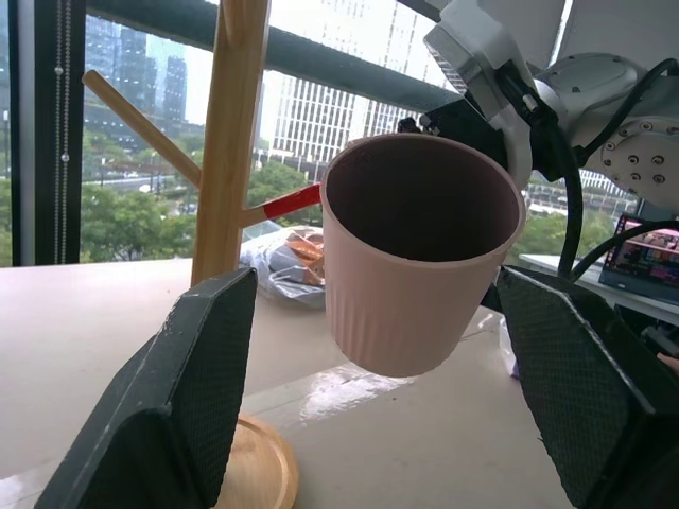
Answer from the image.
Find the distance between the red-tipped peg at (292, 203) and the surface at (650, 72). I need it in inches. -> 8.9 in
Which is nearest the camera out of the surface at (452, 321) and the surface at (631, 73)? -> the surface at (452, 321)
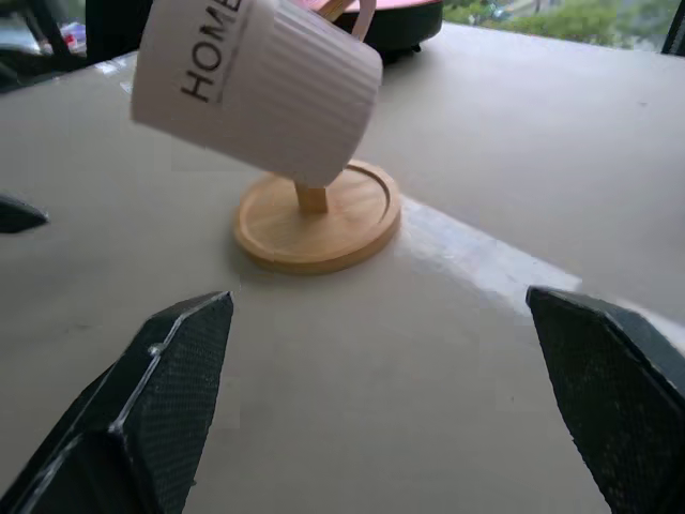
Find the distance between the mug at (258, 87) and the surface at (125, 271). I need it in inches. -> 6.9 in
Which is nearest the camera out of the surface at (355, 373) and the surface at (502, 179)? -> the surface at (355, 373)
